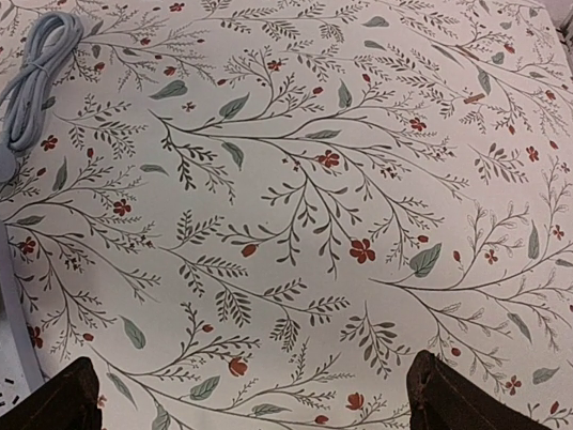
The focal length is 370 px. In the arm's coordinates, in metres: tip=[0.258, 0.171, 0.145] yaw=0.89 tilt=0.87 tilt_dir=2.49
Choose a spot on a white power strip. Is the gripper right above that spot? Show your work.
White power strip: pixel (8, 370)
Where the gripper would land: (260, 364)
Error right in the image ≈ -0.170 m
Error up in the image ≈ -0.018 m
Image right, in the arm's axes = (cos(yaw), sin(yaw)) = (cos(0.89), sin(0.89)) = (0.629, 0.777)
Image up, in the arm's axes = (-sin(yaw), cos(yaw)) = (-0.777, 0.629)
Move = error right × image right + error up × image up = -0.170 × (0.629, 0.777) + (-0.018) × (-0.777, 0.629) = (-0.093, -0.143) m
New position = tip + move = (0.258, 0.171) + (-0.093, -0.143) = (0.165, 0.028) m
Distance to move = √((-0.093)² + (-0.143)²) = 0.171 m
Lined up (within 0.02 m)? 0.171 ≥ 0.02, so no
